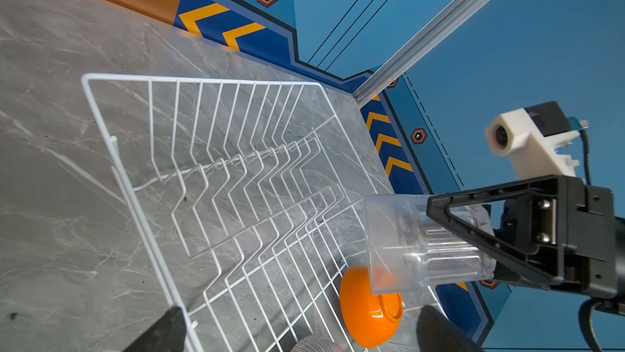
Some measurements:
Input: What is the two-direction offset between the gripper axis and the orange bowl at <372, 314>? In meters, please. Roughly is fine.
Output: 0.10 meters to the right, then 0.23 meters down
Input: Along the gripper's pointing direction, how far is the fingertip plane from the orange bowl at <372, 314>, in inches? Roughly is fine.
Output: 7 inches
